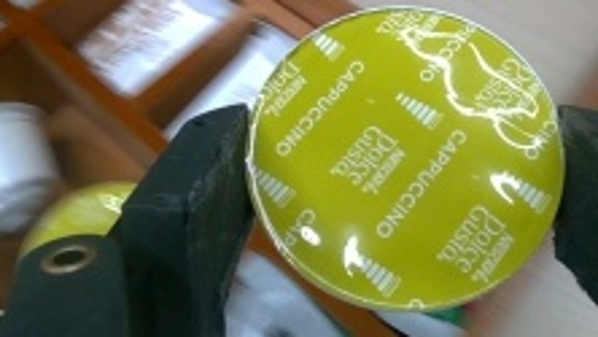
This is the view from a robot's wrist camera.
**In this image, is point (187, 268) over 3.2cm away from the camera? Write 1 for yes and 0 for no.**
1

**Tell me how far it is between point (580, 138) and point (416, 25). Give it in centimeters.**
3.0cm

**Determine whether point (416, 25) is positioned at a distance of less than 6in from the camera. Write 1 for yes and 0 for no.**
1

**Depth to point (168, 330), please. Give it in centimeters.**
7.3cm

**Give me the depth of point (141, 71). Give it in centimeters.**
22.1cm

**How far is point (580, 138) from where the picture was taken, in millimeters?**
82mm

